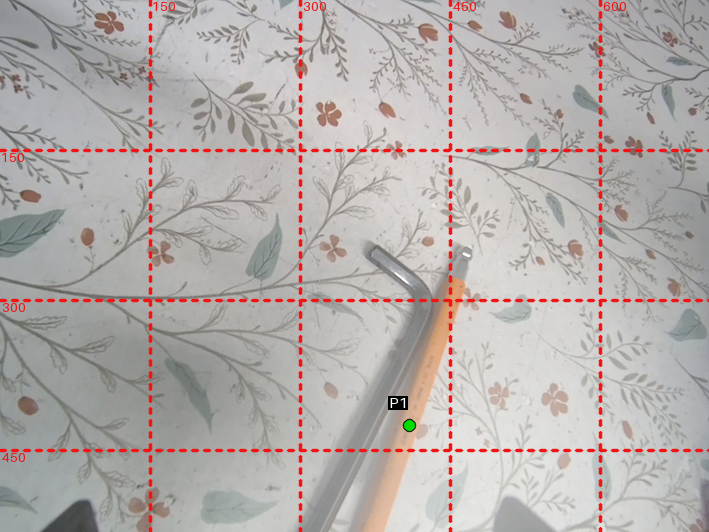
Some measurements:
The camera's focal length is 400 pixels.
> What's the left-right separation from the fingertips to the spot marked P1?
In the left-right direction, the spot marked P1 is displaced from the claw by 2.2 in to the right.
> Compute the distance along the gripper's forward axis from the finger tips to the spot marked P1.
Along where the gripper points, the separation between its tips and the spot marked P1 is 3.2 in.
